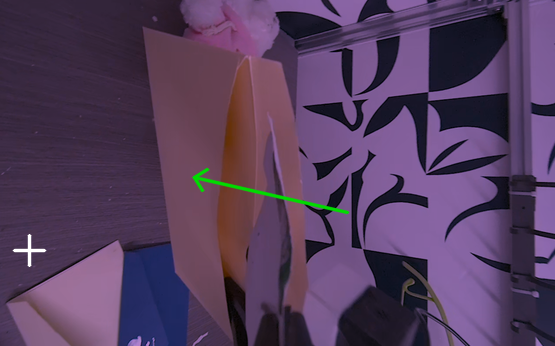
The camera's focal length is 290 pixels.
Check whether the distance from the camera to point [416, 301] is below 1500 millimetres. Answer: yes
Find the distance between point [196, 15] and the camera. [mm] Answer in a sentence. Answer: The distance from the camera to point [196, 15] comes out to 335 millimetres.
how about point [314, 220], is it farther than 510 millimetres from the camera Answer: yes
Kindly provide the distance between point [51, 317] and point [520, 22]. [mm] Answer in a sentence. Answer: The actual distance between point [51, 317] and point [520, 22] is close to 808 millimetres.
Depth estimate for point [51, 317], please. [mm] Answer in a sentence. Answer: Looking through the camera, point [51, 317] is about 306 millimetres away.
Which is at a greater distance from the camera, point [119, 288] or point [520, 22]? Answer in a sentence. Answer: Ranking point [119, 288] and point [520, 22] by depth, the farther comes out as point [520, 22].
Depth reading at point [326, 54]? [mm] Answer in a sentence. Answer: From where the picture was taken, point [326, 54] is about 756 millimetres away.
